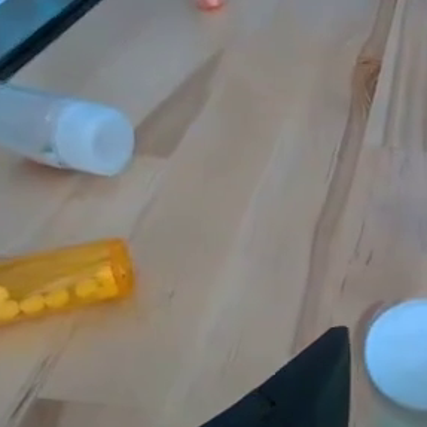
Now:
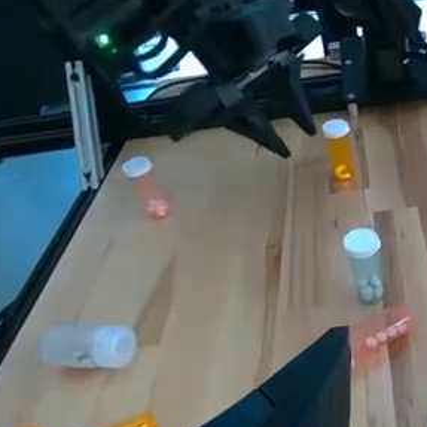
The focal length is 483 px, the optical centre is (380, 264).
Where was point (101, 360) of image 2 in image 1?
[70, 156]
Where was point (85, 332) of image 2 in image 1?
[47, 104]
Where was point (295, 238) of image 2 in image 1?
[402, 57]
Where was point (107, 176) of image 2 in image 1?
out of view
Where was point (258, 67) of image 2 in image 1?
out of view
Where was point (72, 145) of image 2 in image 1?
out of view
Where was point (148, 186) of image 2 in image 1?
out of view
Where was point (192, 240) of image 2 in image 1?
[249, 39]
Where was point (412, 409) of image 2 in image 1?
out of view
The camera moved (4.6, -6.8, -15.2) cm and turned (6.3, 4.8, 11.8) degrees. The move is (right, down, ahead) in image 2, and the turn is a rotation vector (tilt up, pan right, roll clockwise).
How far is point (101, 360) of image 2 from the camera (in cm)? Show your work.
In image 1: (70, 156)
Lens distortion: small
Corrected for the turn = (70, 156) rotated by (-6.3, -4.8, -11.8) degrees = (3, 278)
Disparity in x = 3 - 101 = -98 px
Pixels from centre = 3 - 380 = -377 px
Depth = (focal length * move right - pixels from centre * move ahead) / disparity = (483 * 4.6 - (-377) * (-15.2)) / (-98) = (2221.8 - 5730.4) / (-98) = -3508.6 / (-98) = 35.8 cm
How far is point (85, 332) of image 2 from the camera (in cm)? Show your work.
In image 1: (47, 104)
Lens distortion: too large to triangulate
Depth by eye ≈ 36.0 cm
